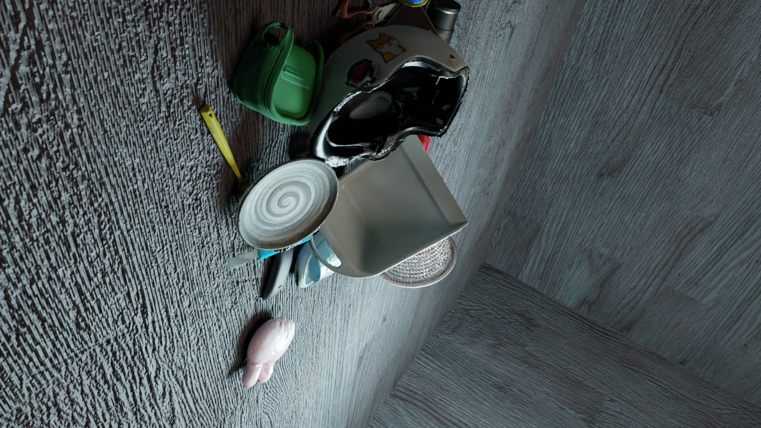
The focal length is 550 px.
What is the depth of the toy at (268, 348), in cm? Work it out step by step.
Edges: (285, 317), (244, 386)
Actual span ~ 16.6 cm
Span in the image = sqrt((285 - 244)**2 + (386 - 317)**2) = 80 px
Distance = focal length * actual span / span in the image = 550 * 16.6 / 80 = 114.1 cm
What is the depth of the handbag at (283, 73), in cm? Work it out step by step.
Edges: (290, 27), (250, 108)
Actual span ~ 12.0 cm
Span in the image = sqrt((290 - 250)**2 + (108 - 27)**2) = 90 px
Distance = focal length * actual span / span in the image = 550 * 12.0 / 90 = 73.3 cm
